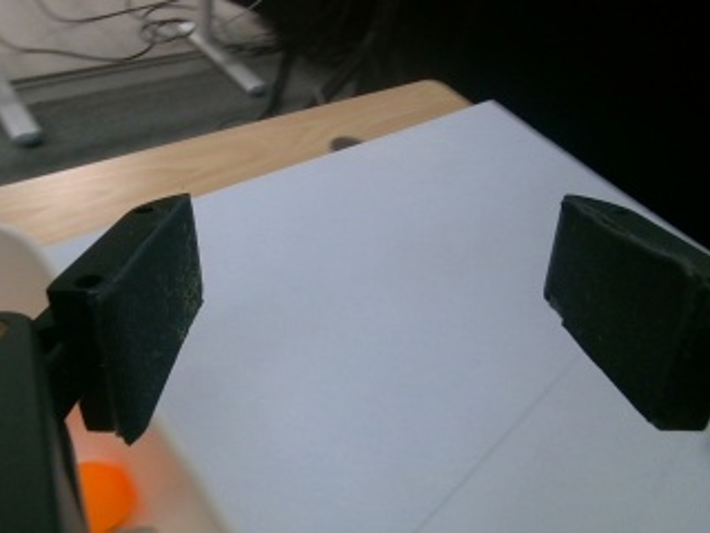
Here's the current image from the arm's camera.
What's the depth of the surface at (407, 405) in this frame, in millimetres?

327 millimetres

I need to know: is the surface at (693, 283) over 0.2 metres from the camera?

no

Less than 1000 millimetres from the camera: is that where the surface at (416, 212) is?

yes

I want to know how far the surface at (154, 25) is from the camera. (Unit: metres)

1.985 metres

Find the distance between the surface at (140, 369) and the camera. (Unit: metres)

0.079 metres

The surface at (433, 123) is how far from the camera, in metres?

0.604 metres

